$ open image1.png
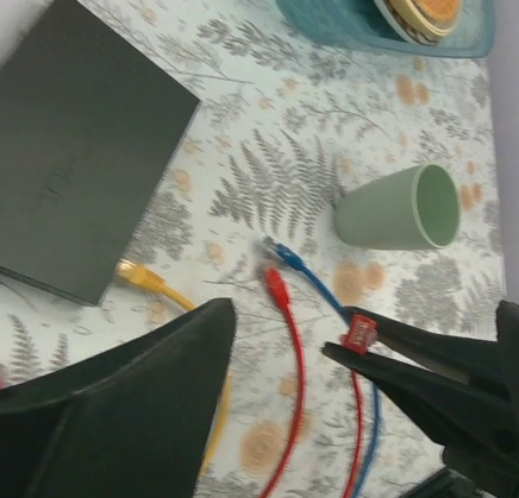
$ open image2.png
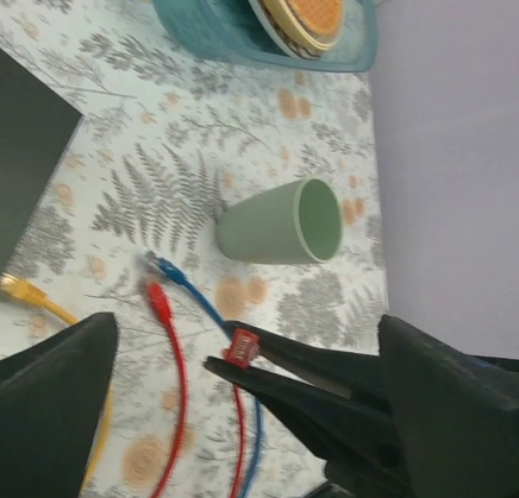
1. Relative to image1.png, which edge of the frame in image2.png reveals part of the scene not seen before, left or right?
Right
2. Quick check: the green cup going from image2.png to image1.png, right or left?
Right
